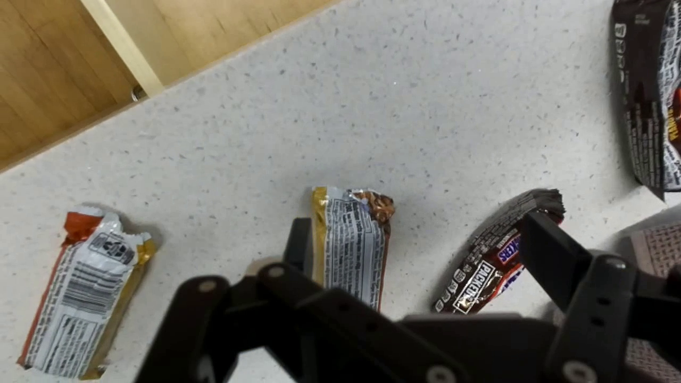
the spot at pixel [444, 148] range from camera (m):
0.234
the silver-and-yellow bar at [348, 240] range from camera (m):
0.224
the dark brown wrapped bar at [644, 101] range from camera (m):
0.215
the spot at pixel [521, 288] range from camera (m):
0.294
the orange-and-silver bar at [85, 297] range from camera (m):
0.215
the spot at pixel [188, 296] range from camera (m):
0.102
